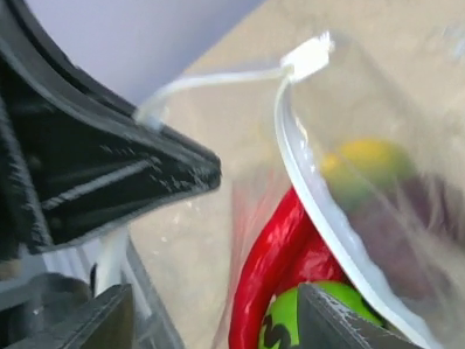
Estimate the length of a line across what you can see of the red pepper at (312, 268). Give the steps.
Actual size ≈ 2.7 cm
Opposite edges: (295, 260), (338, 281)
Size in the image = sqrt((338 - 295)^2 + (281 - 260)^2) = 48 px
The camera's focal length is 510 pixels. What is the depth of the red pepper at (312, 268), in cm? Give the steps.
Distance = focal length * actual size / size in the image = 510 * 2.7 / 48 = 28.7 cm
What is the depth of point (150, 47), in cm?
59.0
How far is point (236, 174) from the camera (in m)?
0.498
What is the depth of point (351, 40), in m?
0.505
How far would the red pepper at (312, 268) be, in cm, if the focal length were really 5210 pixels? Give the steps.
Distance = focal length * actual size / size in the image = 5210 * 2.7 / 48 = 293.1 cm
